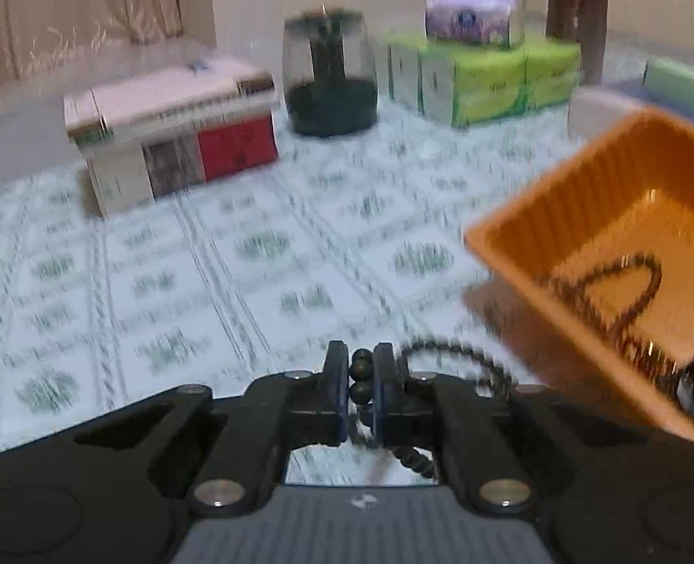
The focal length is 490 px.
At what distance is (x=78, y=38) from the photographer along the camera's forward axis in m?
1.562

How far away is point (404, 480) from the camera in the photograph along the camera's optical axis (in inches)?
8.92

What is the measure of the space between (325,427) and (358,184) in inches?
15.51

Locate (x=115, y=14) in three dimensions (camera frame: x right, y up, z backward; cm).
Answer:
(-94.9, 104.8, -157.8)

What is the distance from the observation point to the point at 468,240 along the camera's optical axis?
304 millimetres

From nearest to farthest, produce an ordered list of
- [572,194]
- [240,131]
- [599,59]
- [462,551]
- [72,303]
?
1. [462,551]
2. [572,194]
3. [72,303]
4. [240,131]
5. [599,59]

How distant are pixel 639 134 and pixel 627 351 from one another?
0.174m

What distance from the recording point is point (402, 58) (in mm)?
637

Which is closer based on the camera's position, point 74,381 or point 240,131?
point 74,381

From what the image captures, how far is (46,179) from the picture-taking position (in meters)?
0.564

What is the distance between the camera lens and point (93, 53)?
161.5cm

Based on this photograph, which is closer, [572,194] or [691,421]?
[691,421]

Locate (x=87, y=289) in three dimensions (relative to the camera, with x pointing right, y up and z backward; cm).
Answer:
(-21.6, -1.1, -36.5)

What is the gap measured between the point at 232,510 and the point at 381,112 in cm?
64.9

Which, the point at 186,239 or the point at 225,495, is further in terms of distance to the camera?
the point at 186,239

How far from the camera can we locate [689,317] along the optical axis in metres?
0.256

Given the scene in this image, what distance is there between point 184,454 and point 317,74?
555 mm

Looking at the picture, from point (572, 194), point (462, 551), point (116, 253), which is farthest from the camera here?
point (116, 253)

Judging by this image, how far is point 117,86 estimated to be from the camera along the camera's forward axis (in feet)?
1.698

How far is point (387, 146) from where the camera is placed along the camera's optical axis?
0.533 metres

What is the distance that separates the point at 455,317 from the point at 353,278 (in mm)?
83

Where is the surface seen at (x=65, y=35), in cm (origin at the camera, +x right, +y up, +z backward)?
(-114.5, 95.1, -152.7)

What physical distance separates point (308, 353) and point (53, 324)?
20.6 centimetres
